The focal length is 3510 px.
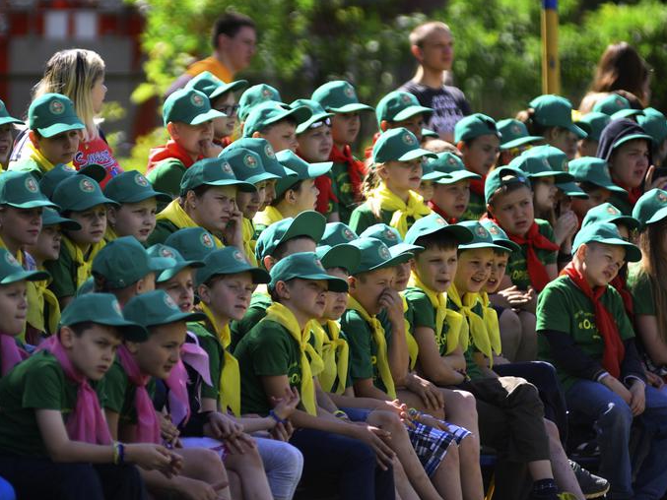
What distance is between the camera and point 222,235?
1582 cm

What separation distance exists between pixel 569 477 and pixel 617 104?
6027 mm

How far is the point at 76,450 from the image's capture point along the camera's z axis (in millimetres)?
12038

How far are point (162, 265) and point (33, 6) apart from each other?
33.2 metres

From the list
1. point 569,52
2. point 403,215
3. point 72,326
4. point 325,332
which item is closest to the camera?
point 72,326

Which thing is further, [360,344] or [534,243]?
[534,243]

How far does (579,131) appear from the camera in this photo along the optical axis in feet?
67.8

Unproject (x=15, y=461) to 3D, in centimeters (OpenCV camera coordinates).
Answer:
(-111, 74, 1220)

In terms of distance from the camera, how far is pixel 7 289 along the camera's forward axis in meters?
12.8

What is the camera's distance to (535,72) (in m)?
38.7

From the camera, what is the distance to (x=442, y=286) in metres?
15.5

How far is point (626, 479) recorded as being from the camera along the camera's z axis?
16.1 m

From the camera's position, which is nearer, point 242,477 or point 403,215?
point 242,477

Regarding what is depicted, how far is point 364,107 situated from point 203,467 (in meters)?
6.84

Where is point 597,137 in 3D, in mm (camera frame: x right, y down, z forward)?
(1561, -668, 20827)

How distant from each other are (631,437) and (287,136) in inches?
108

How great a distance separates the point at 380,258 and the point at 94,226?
1222 mm

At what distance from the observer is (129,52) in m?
48.0

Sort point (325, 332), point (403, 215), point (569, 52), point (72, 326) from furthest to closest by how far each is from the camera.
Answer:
1. point (569, 52)
2. point (403, 215)
3. point (325, 332)
4. point (72, 326)

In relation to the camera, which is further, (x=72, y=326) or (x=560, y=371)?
(x=560, y=371)

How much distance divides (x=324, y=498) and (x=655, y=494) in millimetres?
2667

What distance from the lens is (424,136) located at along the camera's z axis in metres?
19.9

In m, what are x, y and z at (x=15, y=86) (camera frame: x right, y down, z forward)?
(-3.79, -1.95, 41.67)
